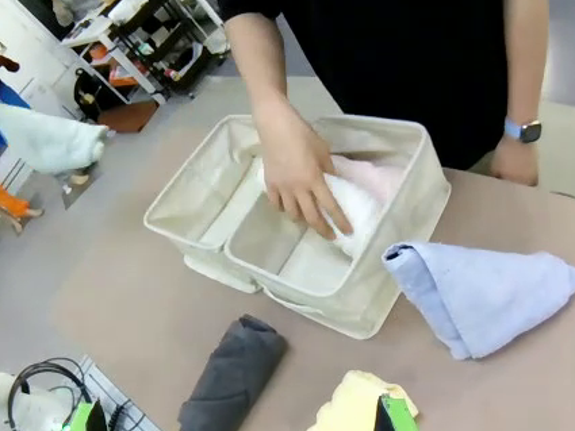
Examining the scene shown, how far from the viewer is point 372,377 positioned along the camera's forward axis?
0.606m

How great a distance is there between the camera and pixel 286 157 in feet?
2.210

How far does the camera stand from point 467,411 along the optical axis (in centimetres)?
55.5

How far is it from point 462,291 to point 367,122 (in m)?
0.318

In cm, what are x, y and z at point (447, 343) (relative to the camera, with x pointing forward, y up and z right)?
(56.3, -15.0, 19.6)

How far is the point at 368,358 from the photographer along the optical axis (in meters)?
0.690

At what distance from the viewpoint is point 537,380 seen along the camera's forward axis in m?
0.520

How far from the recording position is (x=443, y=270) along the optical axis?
499mm

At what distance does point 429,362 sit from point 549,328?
6.71 inches

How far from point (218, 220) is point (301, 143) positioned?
35.9 centimetres

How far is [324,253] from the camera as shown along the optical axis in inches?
31.42

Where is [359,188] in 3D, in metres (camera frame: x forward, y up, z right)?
(0.723, 0.041, 0.106)

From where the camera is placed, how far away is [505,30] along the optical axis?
62.3 cm

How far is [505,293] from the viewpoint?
500 mm

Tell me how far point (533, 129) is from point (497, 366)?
34.5 cm

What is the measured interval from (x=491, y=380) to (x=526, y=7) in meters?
0.484

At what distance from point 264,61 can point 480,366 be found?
533 mm

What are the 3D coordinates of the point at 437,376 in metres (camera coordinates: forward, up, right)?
(0.610, -0.207, 0.203)
